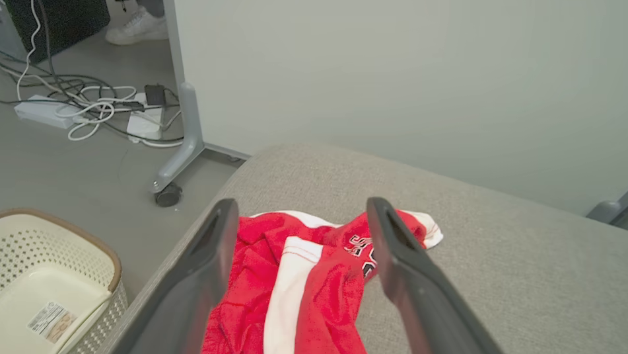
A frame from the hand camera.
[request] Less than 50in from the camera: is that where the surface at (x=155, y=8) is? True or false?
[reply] False.
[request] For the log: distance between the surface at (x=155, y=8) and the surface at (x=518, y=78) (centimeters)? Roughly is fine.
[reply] Roughly 176cm.
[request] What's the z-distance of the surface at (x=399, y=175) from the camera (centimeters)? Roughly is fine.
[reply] About 43cm from the camera.
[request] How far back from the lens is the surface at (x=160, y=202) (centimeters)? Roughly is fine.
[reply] I'd estimate 80cm.
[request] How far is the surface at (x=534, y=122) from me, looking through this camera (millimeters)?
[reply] The depth is 588mm.
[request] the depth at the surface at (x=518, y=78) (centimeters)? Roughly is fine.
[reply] Close to 55cm.
